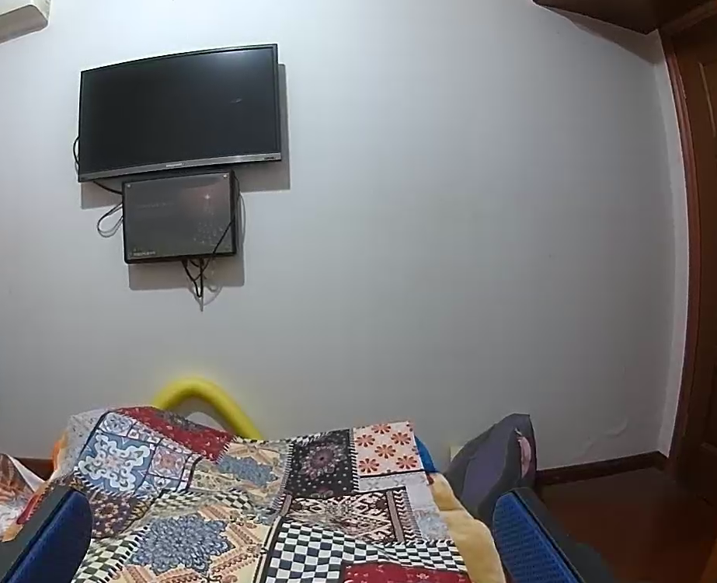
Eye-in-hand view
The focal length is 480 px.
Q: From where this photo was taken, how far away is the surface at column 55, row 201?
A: 150 centimetres
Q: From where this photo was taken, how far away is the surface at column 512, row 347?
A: 175 centimetres
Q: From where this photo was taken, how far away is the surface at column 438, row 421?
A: 173 centimetres
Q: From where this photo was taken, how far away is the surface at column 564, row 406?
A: 181 centimetres
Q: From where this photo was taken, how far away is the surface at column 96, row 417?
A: 83 centimetres
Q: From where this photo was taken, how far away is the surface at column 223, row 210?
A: 152 centimetres
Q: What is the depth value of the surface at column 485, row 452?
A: 155 centimetres
